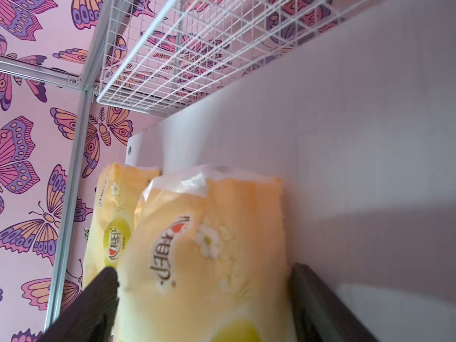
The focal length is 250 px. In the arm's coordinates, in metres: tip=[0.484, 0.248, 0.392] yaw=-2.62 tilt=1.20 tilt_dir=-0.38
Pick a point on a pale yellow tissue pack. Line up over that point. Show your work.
Pale yellow tissue pack: pixel (123, 182)
Spot straight below the gripper: (206, 281)
Gap right in the image ≈ -0.127 m
Gap up in the image ≈ 0.058 m
Image right, in the arm's axes = (cos(yaw), sin(yaw)) = (cos(-2.62), sin(-2.62)) = (-0.867, -0.498)
Image up, in the arm's axes = (-sin(yaw), cos(yaw)) = (0.498, -0.867)
Move = gap right · image right + gap up · image up = -0.127 · (-0.867, -0.498) + 0.058 · (0.498, -0.867) = (0.139, 0.013) m
Target = tip + move = (0.484, 0.248) + (0.139, 0.013) = (0.623, 0.261) m
Distance to move = √(0.139² + 0.013²) = 0.140 m
Lined up already (within 0.02 m)? 0.140 ≥ 0.02, so no
